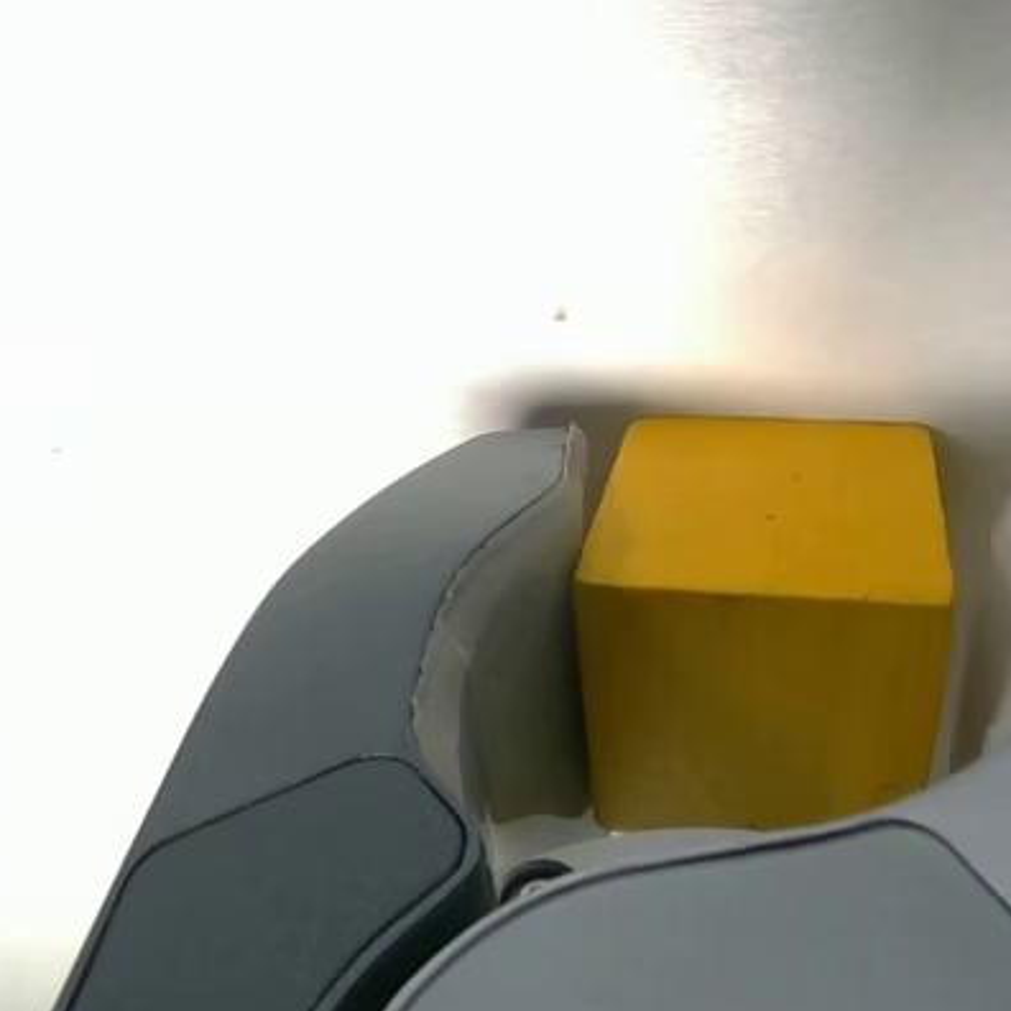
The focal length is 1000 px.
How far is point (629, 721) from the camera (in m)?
0.115
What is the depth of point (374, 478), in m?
0.156
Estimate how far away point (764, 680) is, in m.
0.108
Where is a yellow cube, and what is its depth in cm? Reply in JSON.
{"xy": [767, 565], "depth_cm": 10.8}
